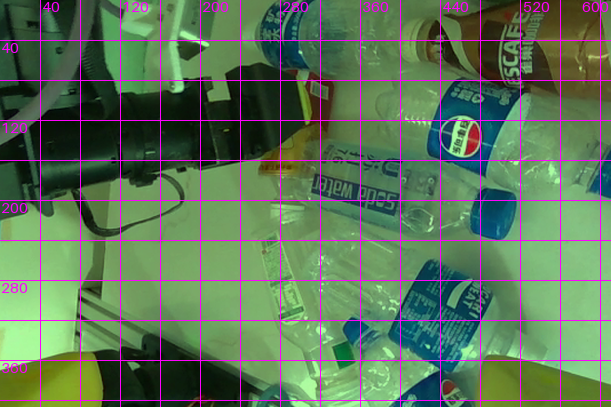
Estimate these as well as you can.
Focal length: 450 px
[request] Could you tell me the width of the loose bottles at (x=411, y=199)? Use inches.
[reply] The loose bottles at (x=411, y=199): about 2.1 in.
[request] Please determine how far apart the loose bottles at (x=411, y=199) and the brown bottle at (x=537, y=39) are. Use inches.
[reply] approx 4.6 in
